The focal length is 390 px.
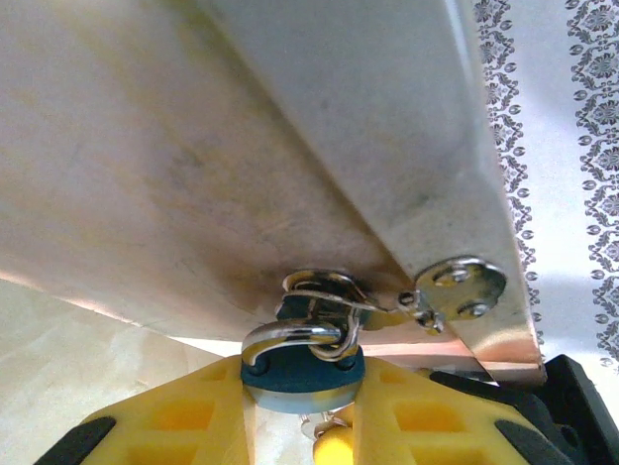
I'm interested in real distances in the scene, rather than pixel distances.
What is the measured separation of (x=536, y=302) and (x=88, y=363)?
0.597 meters

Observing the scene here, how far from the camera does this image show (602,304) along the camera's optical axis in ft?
1.711

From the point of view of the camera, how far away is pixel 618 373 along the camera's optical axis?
51.8 cm

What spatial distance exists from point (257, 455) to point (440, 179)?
0.559 ft

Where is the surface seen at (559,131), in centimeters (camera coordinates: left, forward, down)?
(-33.9, 53.3, -13.7)

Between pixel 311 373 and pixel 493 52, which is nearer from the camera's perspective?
pixel 311 373

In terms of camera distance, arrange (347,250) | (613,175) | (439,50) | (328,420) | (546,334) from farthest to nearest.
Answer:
(546,334) > (613,175) > (328,420) > (347,250) > (439,50)

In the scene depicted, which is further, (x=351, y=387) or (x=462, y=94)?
(x=351, y=387)

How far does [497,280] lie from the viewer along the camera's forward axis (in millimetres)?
59

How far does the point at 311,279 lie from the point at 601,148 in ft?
1.951

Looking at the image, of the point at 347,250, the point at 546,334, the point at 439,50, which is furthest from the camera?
the point at 546,334

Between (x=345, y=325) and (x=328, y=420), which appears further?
(x=328, y=420)

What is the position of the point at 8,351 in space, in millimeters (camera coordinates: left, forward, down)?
(76, 96, 30)

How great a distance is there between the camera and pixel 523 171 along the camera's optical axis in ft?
1.831

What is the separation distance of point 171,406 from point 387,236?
0.166 ft

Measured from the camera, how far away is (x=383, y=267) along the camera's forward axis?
0.064 metres

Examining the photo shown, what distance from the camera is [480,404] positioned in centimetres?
7.0

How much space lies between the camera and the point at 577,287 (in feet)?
1.752

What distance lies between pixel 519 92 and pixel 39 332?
62.5cm

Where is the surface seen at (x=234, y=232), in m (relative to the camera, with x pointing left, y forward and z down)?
(0.012, 0.061, 0.000)

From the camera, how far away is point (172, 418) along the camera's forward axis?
0.070m

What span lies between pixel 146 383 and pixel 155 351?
0.011 m

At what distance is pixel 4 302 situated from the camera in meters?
0.096
